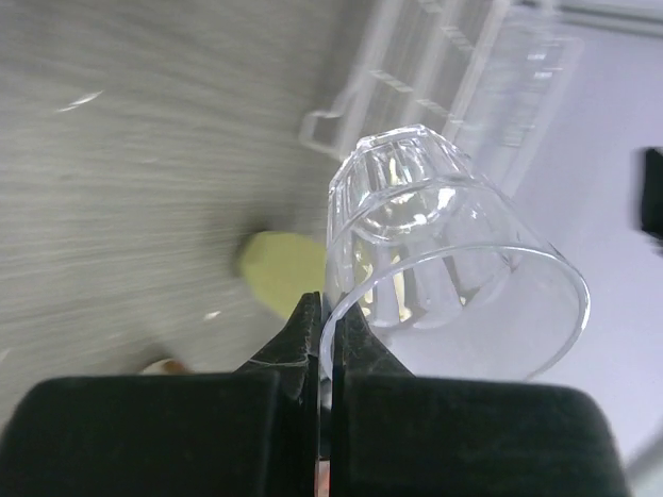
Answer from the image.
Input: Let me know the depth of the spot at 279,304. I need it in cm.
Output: It's roughly 38.5 cm from the lens.
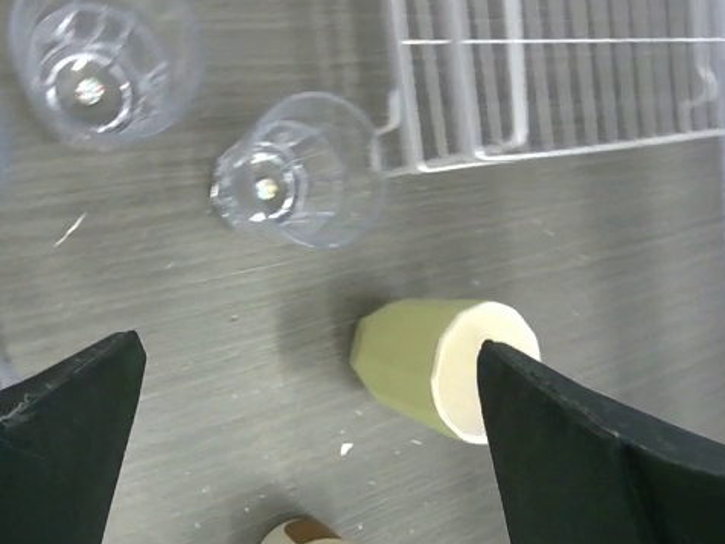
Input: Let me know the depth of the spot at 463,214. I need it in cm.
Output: It's roughly 48.6 cm from the lens.
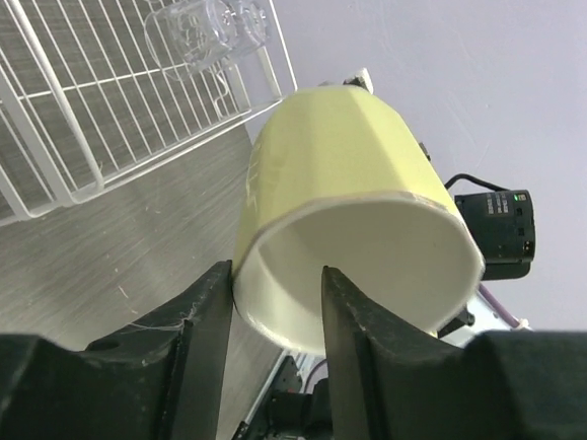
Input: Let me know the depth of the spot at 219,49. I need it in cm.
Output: It's roughly 44.9 cm from the lens.
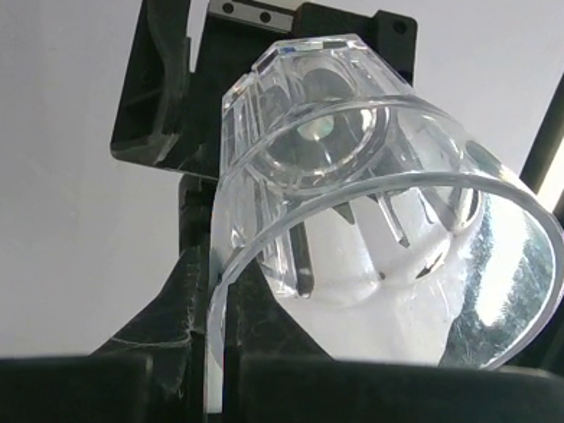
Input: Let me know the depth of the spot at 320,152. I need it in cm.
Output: It's roughly 12.6 cm from the lens.
